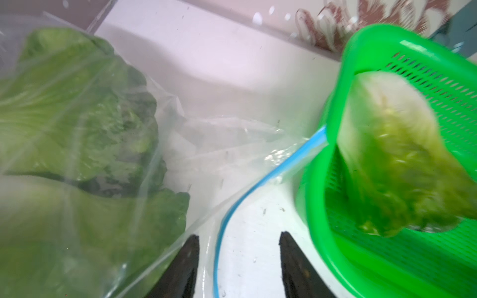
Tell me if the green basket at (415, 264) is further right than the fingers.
yes
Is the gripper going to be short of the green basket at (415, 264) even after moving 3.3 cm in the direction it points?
yes
